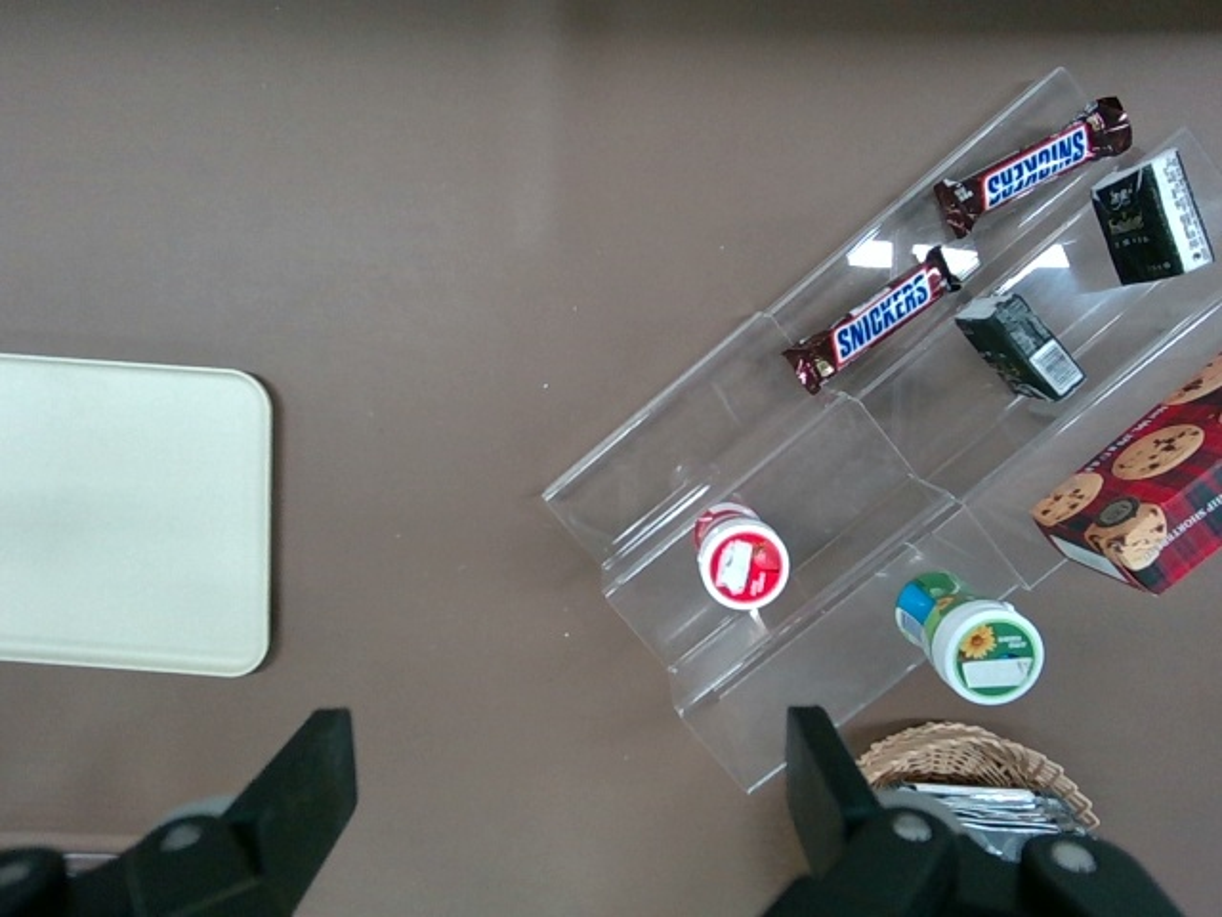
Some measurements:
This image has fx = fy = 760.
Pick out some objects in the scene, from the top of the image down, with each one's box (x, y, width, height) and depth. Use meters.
clear plastic display rack: [544, 69, 678, 722]; 0.598 m
chocolate bar: [783, 246, 177, 148]; 0.521 m
chocolate bar: [955, 294, 130, 107]; 0.483 m
white green lidded jar: [693, 502, 97, 109]; 0.412 m
white green lidded jar: [895, 571, 149, 134]; 0.373 m
wicker basket: [857, 722, 243, 107]; 0.595 m

